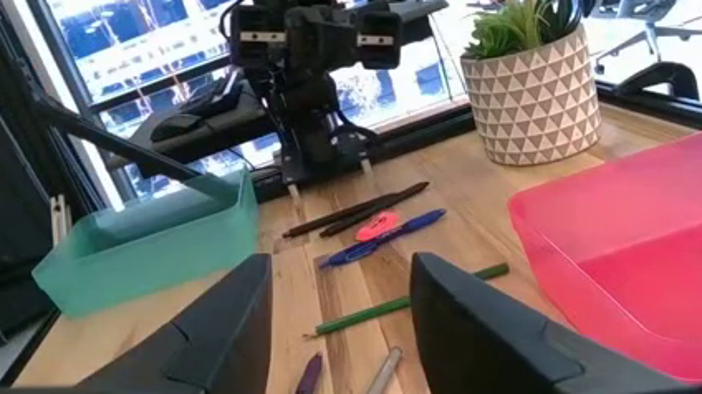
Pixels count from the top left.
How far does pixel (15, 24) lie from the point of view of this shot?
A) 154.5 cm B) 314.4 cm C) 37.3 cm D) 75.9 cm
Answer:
B)
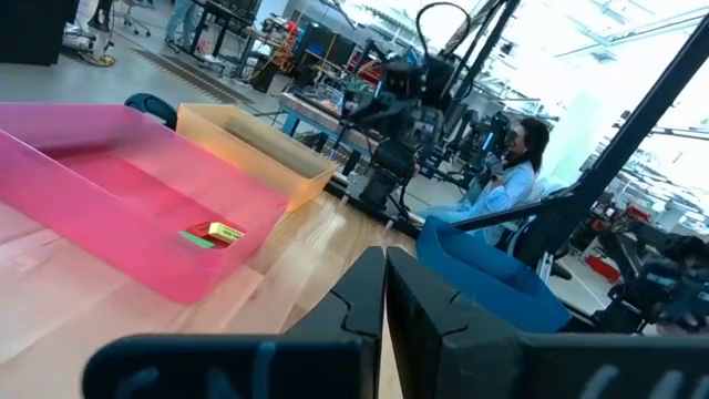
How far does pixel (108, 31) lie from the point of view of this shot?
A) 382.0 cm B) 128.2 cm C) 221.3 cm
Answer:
A)
